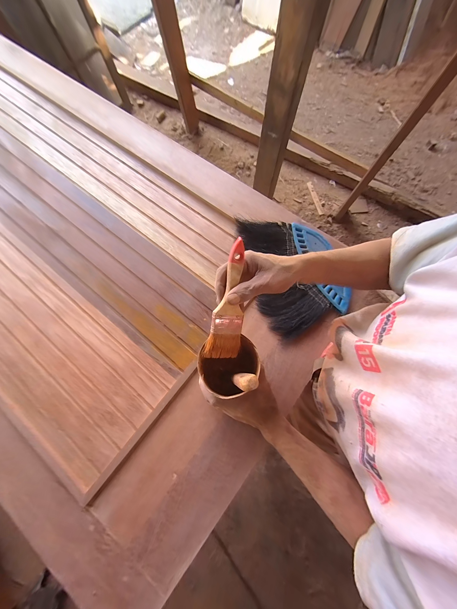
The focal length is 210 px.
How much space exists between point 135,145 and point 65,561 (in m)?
0.988

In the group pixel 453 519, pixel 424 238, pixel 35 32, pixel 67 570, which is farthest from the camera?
pixel 35 32

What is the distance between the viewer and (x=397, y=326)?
24.9 centimetres

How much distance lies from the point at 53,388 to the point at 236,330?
1.458ft

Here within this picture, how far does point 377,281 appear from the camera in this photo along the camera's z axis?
0.370 m

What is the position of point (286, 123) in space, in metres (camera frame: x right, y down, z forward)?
(0.247, -0.769, 0.868)

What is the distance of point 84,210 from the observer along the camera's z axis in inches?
22.91

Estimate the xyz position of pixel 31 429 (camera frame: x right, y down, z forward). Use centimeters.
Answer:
(-41.1, 26.1, 42.8)

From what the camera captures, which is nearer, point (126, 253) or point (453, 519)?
point (453, 519)

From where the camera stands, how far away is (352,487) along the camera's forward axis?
0.321 metres

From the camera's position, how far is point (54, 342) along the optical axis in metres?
0.482

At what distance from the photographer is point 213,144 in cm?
170.0

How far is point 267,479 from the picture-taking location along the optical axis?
1.085 meters

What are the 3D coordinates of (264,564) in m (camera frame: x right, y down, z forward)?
(0.182, 1.316, 1.038)

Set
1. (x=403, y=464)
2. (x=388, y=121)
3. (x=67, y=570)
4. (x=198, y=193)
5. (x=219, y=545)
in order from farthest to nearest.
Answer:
(x=388, y=121) > (x=219, y=545) > (x=198, y=193) > (x=67, y=570) > (x=403, y=464)

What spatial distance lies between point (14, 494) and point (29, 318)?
0.354 meters

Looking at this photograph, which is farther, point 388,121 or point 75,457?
point 388,121

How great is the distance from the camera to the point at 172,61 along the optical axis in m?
1.327

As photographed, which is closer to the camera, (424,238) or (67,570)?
(424,238)

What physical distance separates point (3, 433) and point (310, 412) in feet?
2.147

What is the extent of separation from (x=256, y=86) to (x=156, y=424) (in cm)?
279.5

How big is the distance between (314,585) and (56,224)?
6.232 feet

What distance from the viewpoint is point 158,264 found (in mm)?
534
